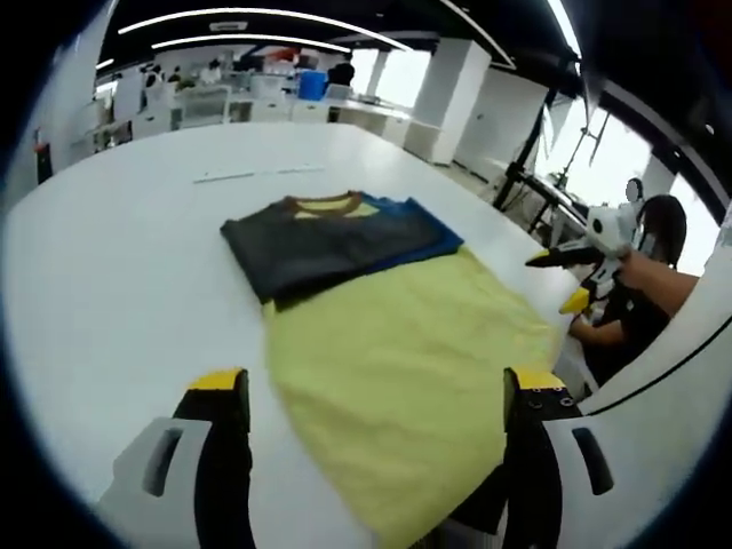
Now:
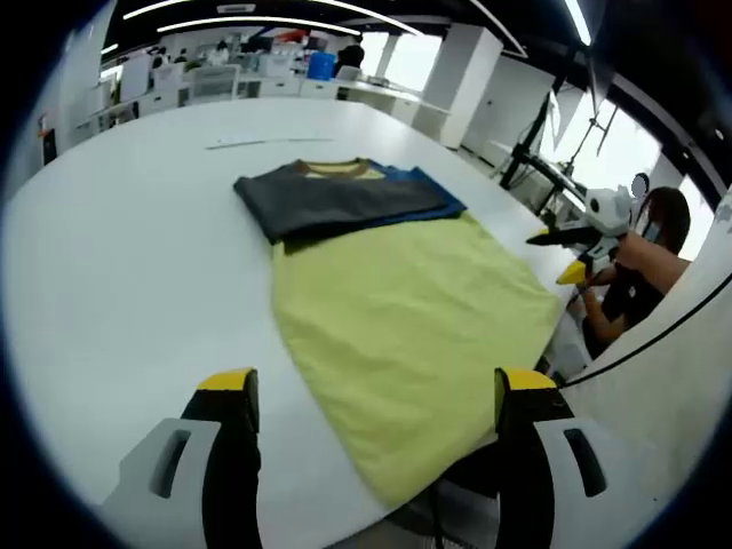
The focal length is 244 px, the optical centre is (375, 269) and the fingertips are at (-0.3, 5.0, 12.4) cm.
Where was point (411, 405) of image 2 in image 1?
[410, 462]
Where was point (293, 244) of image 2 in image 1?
[284, 300]
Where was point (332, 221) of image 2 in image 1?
[325, 272]
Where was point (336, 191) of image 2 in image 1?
[328, 234]
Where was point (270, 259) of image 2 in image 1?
[261, 318]
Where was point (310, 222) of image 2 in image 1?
[302, 276]
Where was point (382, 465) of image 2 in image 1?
[384, 516]
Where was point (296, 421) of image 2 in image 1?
[296, 482]
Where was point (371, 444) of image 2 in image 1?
[372, 499]
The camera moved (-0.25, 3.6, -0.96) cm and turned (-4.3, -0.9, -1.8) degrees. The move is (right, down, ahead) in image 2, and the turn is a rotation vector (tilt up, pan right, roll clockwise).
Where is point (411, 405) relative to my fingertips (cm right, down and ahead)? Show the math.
In image 1: (410, 462)
Lens distortion: too large to triangulate
Depth by eye ≈ 16.2 cm
Right of the camera ≈ 2.7 cm
Down from the camera ≈ 10.2 cm
Offset = (right, down, depth) − fingertips = (2.7, 10.2, 16.2) − (-0.3, 5.0, 12.4) = (3.0, 5.2, 3.8) cm
Would the fingertips close on that exact spot? no
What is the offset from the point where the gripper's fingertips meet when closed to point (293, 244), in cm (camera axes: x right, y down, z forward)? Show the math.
In image 1: (284, 300)
Lens distortion: too large to triangulate
Depth by eye ≈ 24.0 cm
Right of the camera ≈ -8.5 cm
Down from the camera ≈ -2.6 cm
Offset = (right, down, depth) − fingertips = (-8.5, -2.6, 24.0) − (-0.3, 5.0, 12.4) = (-8.2, -7.6, 11.6) cm
Would the fingertips close on that exact spot? no
